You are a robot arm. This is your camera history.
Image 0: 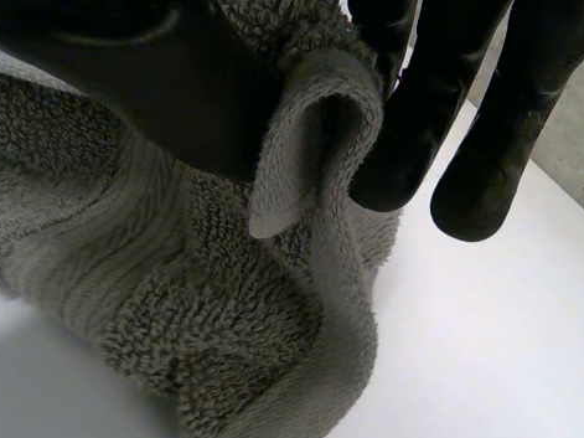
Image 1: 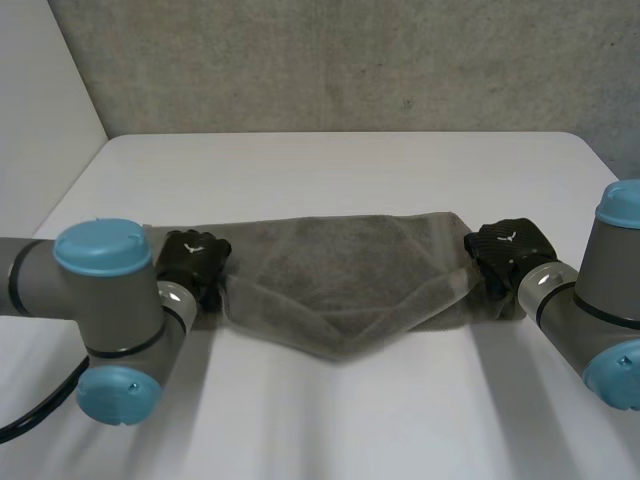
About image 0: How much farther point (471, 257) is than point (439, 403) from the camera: 10.8 centimeters.
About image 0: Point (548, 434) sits 23.1 centimeters from the camera.
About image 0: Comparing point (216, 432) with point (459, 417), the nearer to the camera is point (216, 432).
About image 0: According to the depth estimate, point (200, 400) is 13.1 centimeters from the camera.
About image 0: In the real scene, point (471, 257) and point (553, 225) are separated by 20.7 centimeters, point to point.
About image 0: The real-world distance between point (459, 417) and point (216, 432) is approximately 12.4 centimeters.
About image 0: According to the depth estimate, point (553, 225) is 46.6 centimeters from the camera.
